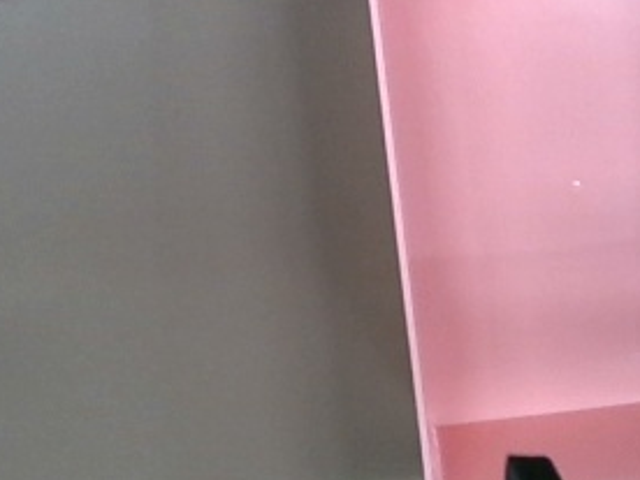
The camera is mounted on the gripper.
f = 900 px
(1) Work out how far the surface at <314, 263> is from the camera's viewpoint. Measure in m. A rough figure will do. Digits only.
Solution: 0.59
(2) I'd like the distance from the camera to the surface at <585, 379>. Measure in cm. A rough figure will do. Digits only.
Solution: 61
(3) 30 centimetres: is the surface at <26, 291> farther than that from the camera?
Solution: yes
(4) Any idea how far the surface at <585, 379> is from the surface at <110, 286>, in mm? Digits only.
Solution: 320
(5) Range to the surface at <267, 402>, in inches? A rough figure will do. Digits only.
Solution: 24
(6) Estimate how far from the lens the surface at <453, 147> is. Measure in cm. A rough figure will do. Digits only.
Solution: 57
